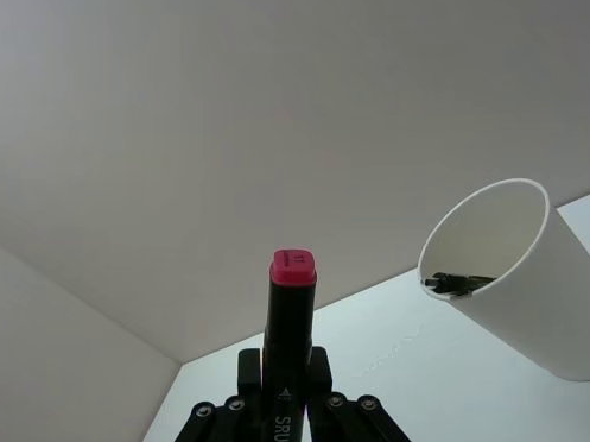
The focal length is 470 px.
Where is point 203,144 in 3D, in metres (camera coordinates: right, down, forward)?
(-0.094, -0.079, 0.479)

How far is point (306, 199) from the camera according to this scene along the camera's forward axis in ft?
1.62

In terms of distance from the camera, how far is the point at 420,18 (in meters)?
0.33

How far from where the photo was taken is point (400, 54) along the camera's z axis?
1.159 ft

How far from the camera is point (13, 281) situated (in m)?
0.75

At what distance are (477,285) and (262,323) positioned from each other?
0.50 meters

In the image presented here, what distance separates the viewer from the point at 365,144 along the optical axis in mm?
423

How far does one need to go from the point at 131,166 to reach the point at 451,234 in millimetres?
372

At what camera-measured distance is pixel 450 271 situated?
1.001 feet

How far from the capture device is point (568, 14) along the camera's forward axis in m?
0.30

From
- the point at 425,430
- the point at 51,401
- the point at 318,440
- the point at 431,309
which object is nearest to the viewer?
the point at 318,440

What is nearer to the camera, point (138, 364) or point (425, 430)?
point (425, 430)

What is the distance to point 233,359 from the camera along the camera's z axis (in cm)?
72.7

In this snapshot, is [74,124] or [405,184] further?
[74,124]

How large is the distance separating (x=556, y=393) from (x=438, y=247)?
0.12 m

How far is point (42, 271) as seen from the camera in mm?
819

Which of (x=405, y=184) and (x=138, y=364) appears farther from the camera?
(x=138, y=364)

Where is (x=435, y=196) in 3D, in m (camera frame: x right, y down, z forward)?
(0.130, -0.023, 0.444)

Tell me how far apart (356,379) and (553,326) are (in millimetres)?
248

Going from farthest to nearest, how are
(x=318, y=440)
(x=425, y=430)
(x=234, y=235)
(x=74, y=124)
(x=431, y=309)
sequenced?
(x=234, y=235) → (x=74, y=124) → (x=431, y=309) → (x=425, y=430) → (x=318, y=440)

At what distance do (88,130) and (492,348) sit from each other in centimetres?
45.5

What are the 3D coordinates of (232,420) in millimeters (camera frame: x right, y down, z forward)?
(-19, 60, 138)

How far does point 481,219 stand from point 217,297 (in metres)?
0.47
